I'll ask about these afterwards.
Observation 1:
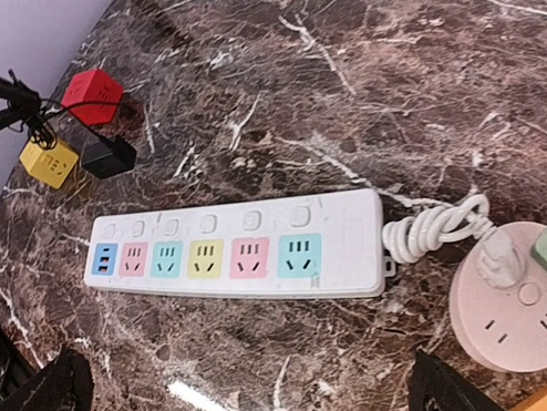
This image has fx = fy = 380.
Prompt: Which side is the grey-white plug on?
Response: right

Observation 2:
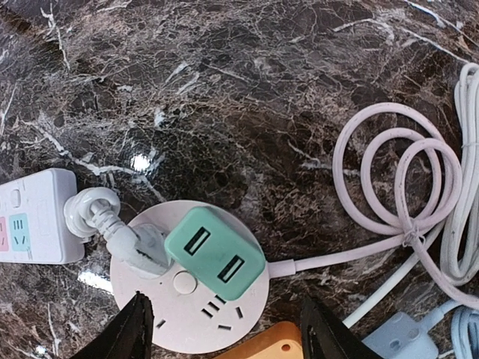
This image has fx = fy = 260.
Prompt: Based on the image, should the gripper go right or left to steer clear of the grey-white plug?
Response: right

